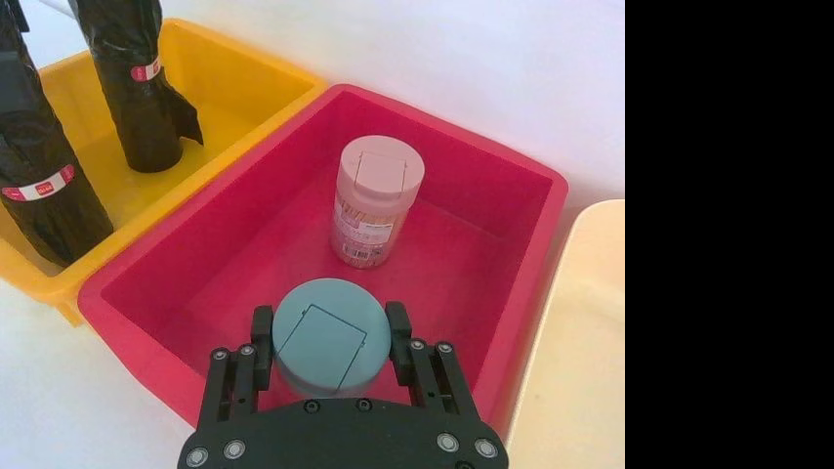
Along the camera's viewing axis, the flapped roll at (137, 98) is 0.265 m out.
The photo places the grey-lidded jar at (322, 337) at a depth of 0.153 m.
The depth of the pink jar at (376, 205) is 0.218 m.
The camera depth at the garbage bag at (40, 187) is 0.203 m.
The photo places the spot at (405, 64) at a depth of 0.281 m.
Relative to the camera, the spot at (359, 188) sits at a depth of 0.215 m.
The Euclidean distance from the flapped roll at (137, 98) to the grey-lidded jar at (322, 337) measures 0.217 m.
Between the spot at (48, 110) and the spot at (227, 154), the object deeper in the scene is the spot at (227, 154).
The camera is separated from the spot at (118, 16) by 0.222 m.
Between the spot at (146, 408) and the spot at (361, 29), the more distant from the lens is the spot at (361, 29).
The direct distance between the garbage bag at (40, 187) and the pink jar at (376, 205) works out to 0.182 m.
